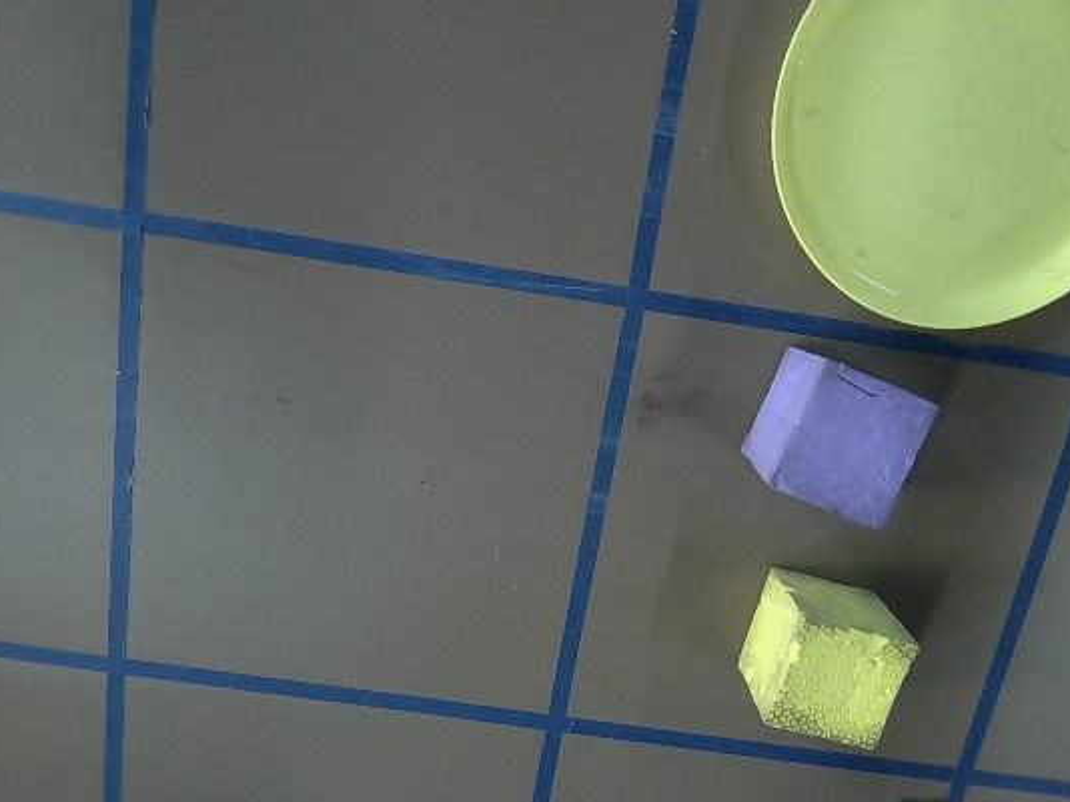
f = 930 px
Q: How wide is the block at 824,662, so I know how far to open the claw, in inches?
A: Approximately 3.2 in
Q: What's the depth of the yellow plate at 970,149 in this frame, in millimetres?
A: Approximately 437 mm
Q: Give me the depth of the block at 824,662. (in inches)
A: Approximately 17.5 in
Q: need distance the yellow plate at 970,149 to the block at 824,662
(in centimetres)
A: Approximately 25.3 cm
